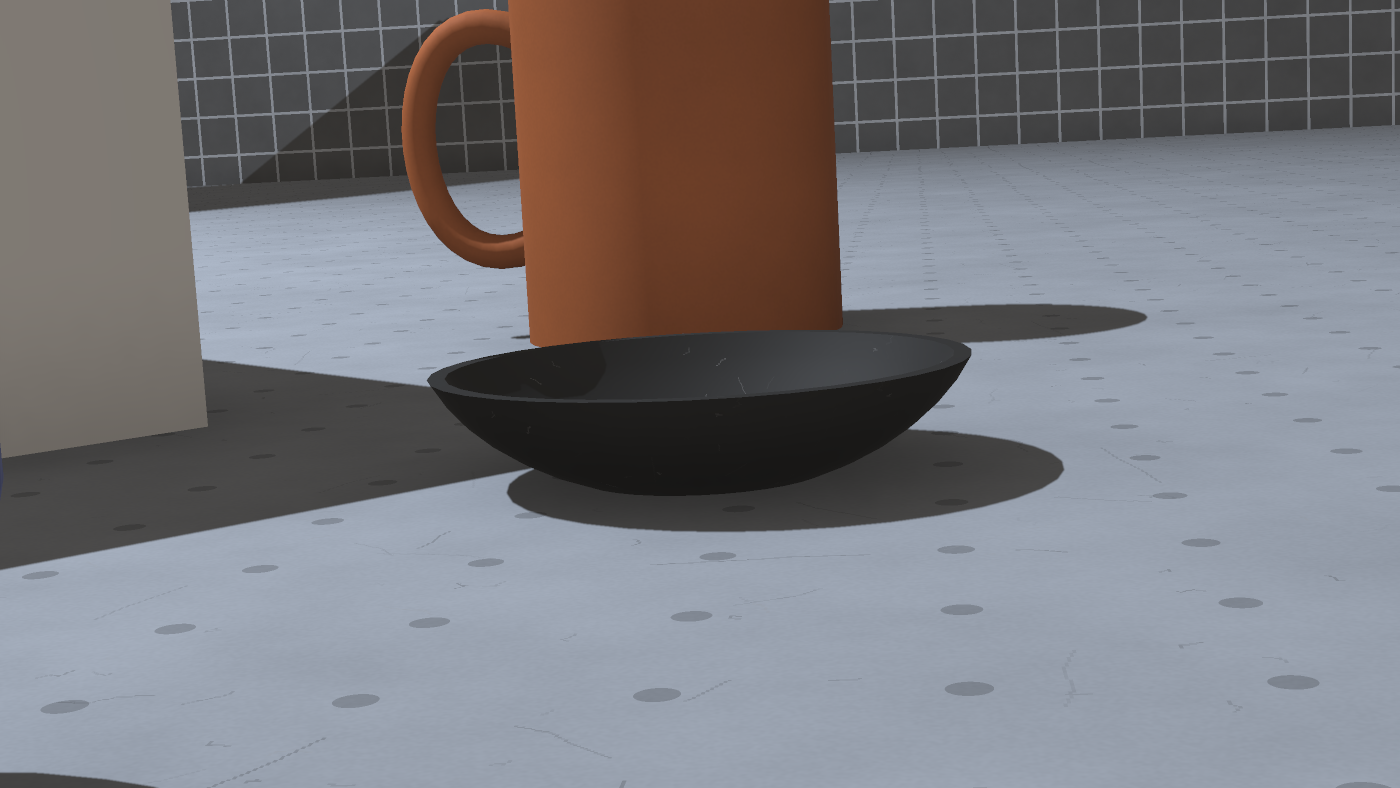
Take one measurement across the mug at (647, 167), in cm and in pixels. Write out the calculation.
True size: about 12.5 cm
Edges: (409, 178), (835, 160)
Apparent size = sqrt((835 - 409)^2 + (178 - 160)^2) = 426 px
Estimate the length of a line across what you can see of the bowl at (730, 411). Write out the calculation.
True size: about 7.7 cm
Edges: (466, 426), (938, 401)
Apparent size = sqrt((938 - 466)^2 + (426 - 401)^2) = 473 px
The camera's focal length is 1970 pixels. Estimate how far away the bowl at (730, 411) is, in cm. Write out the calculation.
Distance = focal length * true size / apparent size = 1970 * 7.7 / 473 = 32.1 cm
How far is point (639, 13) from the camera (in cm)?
51.2
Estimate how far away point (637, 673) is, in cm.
21.9
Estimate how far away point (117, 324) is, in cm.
41.4
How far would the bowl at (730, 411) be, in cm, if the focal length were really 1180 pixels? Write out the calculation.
Distance = focal length * true size / apparent size = 1180 * 7.7 / 473 = 19.2 cm
